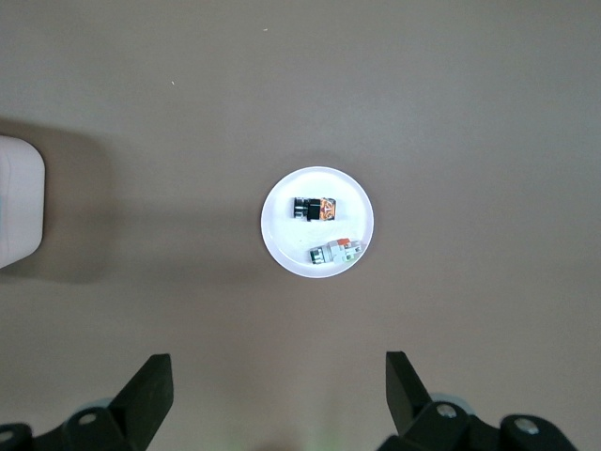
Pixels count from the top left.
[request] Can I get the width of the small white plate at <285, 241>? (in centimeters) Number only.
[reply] 18.6
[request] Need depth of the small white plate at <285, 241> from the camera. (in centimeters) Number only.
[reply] 61.5
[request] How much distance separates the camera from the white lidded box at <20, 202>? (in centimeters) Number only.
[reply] 52.5
